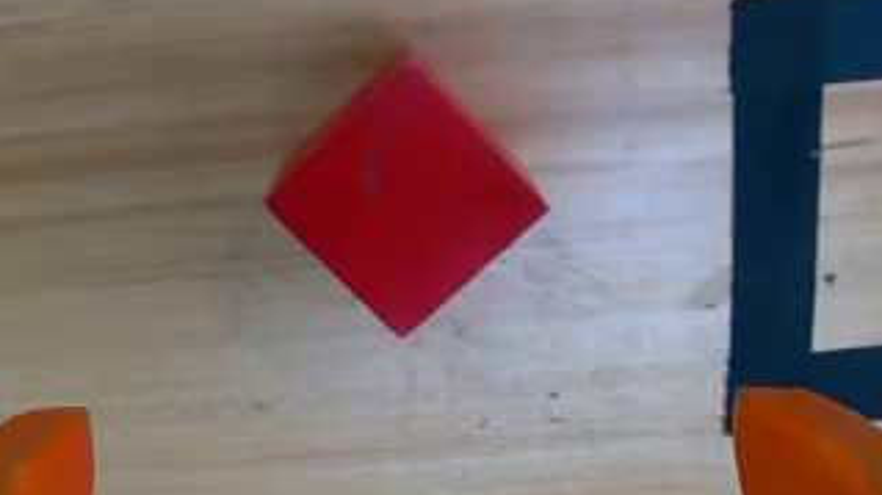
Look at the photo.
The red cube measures 1.6 inches across.
